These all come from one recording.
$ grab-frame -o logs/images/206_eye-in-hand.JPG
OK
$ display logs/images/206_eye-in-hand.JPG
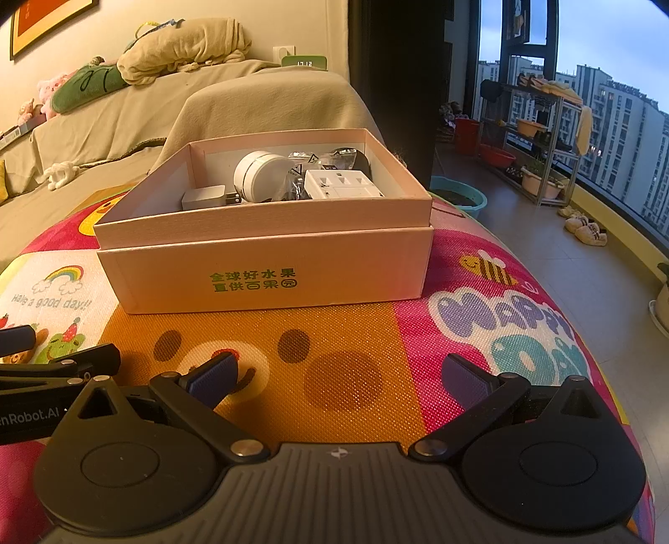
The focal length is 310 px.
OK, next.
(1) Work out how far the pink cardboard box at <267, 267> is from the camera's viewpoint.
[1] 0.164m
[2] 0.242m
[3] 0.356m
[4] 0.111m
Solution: [1] 0.164m
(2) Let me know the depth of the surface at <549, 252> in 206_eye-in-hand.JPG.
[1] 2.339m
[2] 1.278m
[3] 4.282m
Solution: [2] 1.278m
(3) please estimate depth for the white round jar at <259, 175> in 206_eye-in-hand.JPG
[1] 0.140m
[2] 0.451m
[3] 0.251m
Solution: [3] 0.251m
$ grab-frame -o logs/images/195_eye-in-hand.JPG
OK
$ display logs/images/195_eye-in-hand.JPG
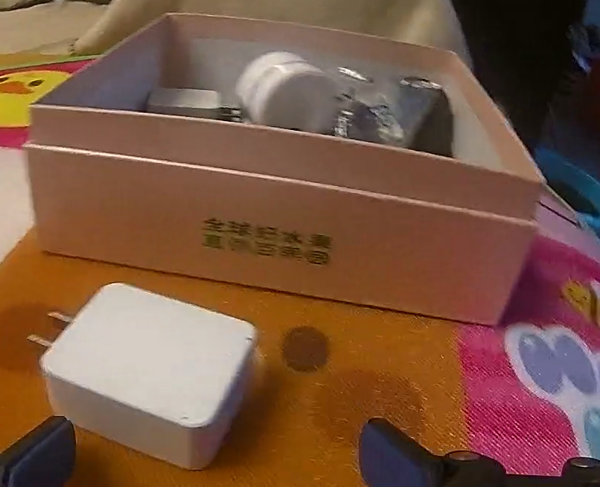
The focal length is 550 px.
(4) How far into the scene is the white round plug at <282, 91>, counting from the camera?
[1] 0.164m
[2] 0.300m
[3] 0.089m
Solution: [2] 0.300m
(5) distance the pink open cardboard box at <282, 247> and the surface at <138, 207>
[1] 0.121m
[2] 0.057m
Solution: [2] 0.057m
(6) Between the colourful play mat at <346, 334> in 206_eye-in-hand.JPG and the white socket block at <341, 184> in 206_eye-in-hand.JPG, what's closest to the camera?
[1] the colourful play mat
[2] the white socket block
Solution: [1] the colourful play mat
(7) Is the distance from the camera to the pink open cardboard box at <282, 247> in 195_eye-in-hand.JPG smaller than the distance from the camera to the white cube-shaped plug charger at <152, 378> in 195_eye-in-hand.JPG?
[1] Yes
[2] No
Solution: [2] No
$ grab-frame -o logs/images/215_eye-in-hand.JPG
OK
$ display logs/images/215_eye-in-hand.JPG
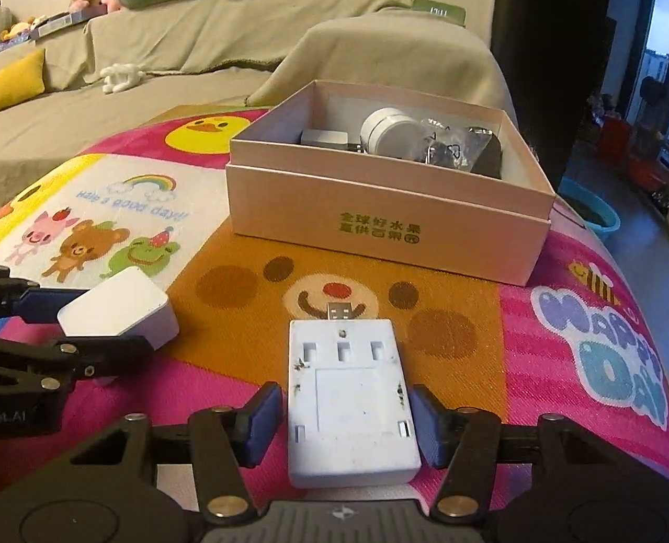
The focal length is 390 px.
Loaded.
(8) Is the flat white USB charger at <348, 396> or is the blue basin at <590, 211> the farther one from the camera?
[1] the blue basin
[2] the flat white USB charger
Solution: [1] the blue basin
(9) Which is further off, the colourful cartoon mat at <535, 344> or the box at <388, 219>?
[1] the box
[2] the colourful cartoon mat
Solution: [1] the box
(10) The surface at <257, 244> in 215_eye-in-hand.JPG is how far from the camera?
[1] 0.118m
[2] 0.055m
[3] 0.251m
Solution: [3] 0.251m
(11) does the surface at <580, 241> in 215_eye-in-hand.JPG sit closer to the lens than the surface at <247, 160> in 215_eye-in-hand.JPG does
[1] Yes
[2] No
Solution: [2] No
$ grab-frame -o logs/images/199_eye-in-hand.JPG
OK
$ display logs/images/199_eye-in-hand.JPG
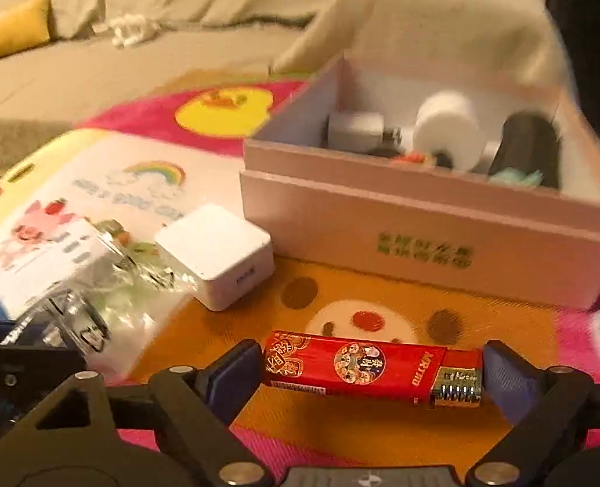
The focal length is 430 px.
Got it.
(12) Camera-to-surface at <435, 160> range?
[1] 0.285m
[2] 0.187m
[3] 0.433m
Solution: [1] 0.285m
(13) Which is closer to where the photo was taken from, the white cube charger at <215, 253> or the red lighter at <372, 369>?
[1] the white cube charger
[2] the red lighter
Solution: [2] the red lighter
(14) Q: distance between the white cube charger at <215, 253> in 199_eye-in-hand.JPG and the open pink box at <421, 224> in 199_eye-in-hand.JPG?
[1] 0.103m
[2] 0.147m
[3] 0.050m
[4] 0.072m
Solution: [1] 0.103m
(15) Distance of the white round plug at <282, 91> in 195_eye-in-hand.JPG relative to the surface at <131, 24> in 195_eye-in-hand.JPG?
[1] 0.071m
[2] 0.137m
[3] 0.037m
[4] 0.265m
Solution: [4] 0.265m
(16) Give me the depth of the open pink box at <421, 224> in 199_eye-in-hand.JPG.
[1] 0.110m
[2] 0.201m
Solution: [2] 0.201m
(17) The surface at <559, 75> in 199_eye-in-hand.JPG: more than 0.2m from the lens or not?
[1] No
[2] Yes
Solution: [2] Yes
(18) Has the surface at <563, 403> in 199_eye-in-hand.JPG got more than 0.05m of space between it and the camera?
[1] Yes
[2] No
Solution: [1] Yes
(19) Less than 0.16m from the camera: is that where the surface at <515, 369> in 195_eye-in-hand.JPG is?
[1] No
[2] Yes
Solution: [1] No
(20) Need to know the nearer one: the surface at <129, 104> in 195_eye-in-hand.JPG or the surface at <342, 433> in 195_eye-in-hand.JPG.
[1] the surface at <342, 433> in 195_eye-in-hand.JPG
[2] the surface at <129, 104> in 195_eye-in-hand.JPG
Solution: [1] the surface at <342, 433> in 195_eye-in-hand.JPG
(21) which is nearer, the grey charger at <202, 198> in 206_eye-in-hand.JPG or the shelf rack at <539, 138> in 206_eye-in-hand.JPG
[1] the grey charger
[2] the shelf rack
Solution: [1] the grey charger
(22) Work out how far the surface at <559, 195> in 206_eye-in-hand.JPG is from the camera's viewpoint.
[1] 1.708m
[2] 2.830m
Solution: [1] 1.708m
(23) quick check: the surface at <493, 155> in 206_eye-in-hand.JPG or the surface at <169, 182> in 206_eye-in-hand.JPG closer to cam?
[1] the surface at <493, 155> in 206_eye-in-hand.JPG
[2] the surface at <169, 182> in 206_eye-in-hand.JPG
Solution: [2] the surface at <169, 182> in 206_eye-in-hand.JPG
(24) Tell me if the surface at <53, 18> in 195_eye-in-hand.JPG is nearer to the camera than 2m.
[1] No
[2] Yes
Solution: [2] Yes
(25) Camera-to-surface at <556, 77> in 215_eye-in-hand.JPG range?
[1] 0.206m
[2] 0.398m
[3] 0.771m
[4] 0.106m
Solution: [3] 0.771m
